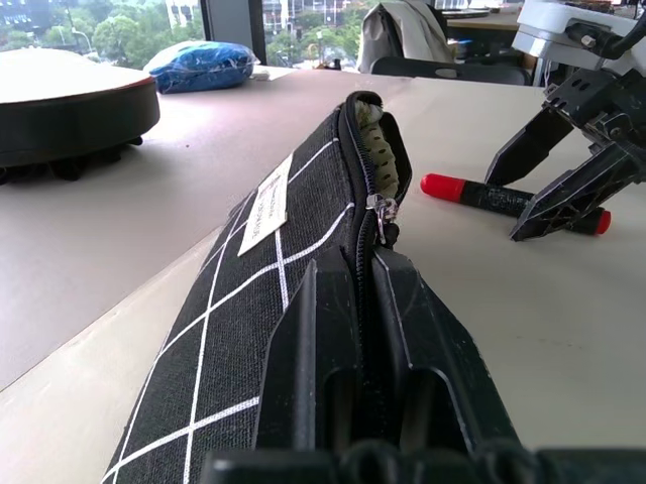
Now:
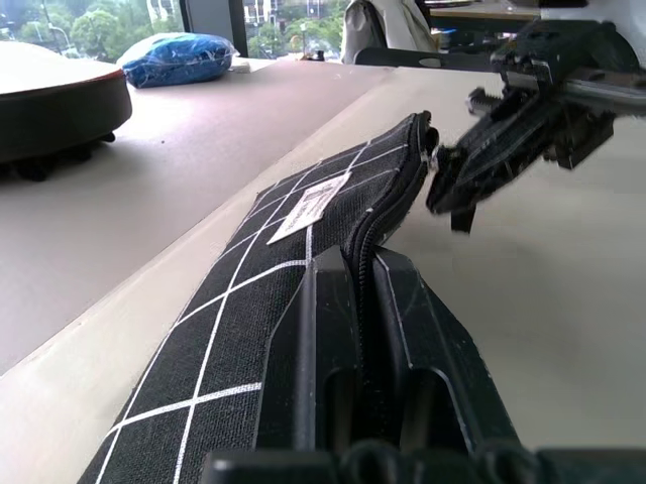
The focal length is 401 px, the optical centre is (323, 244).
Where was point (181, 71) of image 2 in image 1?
[204, 77]
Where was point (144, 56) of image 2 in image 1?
[170, 63]
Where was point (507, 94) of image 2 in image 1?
moved
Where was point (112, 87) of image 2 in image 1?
[142, 93]
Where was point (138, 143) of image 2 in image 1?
[164, 147]
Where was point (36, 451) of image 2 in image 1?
[82, 428]
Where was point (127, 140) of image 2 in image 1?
[154, 144]
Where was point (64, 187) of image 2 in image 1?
[95, 187]
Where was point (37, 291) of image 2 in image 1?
[75, 284]
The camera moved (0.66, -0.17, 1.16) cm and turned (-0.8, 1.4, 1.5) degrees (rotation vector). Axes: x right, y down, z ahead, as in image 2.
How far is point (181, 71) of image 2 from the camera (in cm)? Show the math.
Same point in image 1: (204, 77)
Lens distortion: small
Without the rotation = (204, 77) rotated by (0.8, -1.4, -1.5) degrees = (188, 72)
Shift in x = 188 − 181 = 7 px, too small to triangulate
Estimated depth ≈ 57.6 cm
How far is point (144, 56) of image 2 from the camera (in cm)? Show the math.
Same point in image 1: (170, 63)
Lens distortion: small
Without the rotation = (170, 63) rotated by (0.8, -1.4, -1.5) degrees = (153, 59)
Shift in x = 153 − 144 = 9 px, too small to triangulate
Estimated depth ≈ 56.5 cm
